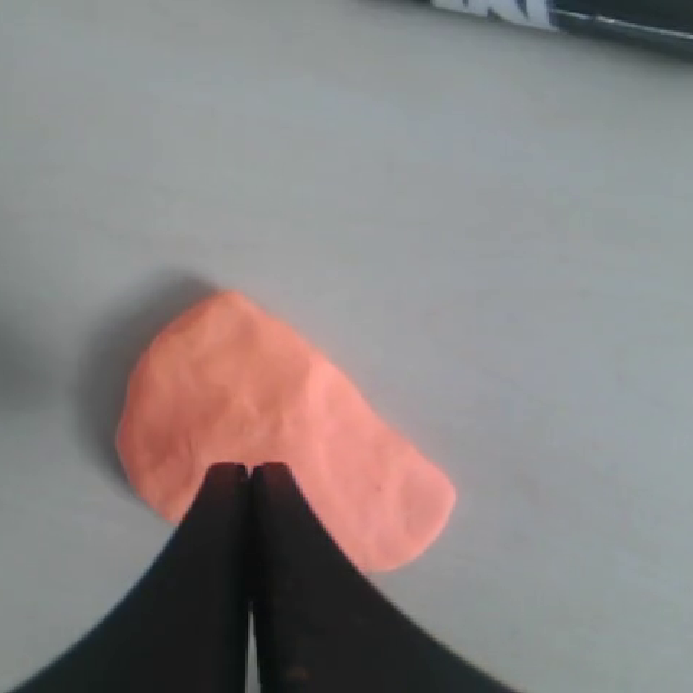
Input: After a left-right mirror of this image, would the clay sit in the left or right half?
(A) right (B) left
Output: (A) right
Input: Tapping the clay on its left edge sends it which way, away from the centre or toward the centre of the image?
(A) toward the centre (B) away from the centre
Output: (A) toward the centre
